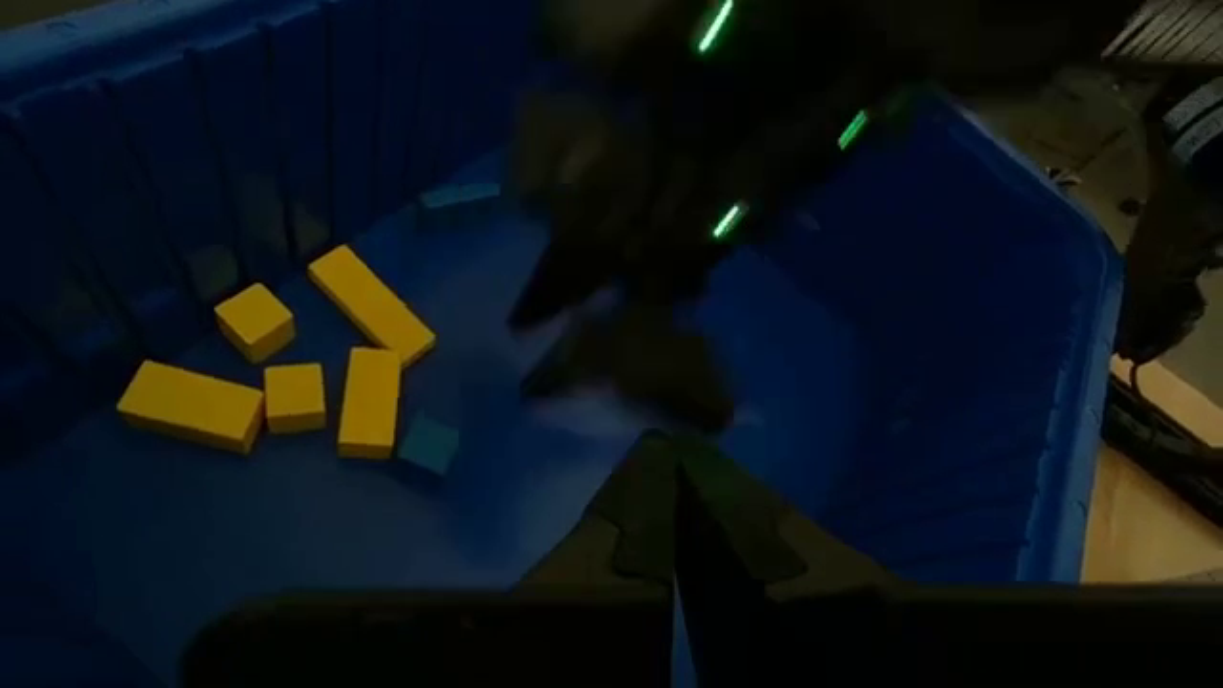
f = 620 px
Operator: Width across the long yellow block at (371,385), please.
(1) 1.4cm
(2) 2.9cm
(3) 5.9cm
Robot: 2
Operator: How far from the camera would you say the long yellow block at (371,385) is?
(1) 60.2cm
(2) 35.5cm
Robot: 2
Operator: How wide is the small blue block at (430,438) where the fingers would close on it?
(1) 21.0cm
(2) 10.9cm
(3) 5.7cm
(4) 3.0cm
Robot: 4
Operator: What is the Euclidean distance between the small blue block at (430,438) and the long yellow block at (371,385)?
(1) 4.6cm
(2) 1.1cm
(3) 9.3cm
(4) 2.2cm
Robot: 1
